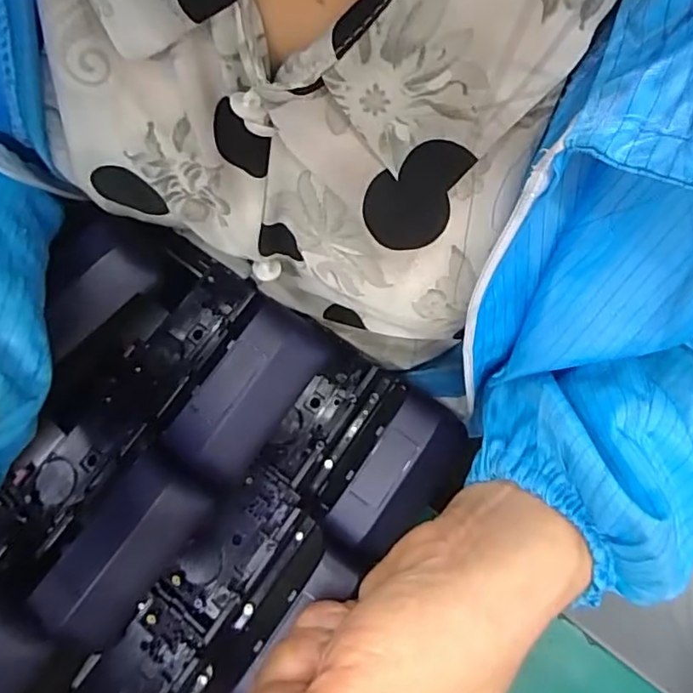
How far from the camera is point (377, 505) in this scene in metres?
0.280

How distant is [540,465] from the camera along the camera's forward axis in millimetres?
234

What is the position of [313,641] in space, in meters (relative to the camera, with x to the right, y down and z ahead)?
(-0.011, 0.110, 0.232)

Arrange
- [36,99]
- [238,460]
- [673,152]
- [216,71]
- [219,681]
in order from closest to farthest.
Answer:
[673,152] → [216,71] → [36,99] → [238,460] → [219,681]

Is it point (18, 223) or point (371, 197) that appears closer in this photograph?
point (371, 197)

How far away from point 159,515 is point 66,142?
0.158m

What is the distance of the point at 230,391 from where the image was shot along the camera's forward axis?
261 mm

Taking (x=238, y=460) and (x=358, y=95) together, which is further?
(x=238, y=460)

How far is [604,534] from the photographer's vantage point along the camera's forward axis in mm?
210

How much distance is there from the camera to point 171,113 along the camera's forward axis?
206mm

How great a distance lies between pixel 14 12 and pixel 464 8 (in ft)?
0.475

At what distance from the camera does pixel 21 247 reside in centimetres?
23.0

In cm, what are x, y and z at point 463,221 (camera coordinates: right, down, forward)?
(4.4, -4.7, 20.2)

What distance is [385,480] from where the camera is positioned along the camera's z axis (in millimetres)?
282

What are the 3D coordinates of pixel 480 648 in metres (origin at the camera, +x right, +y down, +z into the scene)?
(0.044, 0.095, 0.191)

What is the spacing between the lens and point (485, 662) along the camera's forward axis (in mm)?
191

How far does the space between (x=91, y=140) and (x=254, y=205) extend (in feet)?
0.207

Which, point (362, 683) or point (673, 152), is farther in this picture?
point (362, 683)

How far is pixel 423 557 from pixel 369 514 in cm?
6.4

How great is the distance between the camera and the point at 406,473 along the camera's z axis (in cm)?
28.1

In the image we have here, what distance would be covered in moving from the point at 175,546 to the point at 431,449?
0.401ft

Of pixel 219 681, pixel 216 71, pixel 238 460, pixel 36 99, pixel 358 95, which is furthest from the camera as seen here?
pixel 219 681

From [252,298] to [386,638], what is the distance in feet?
0.573
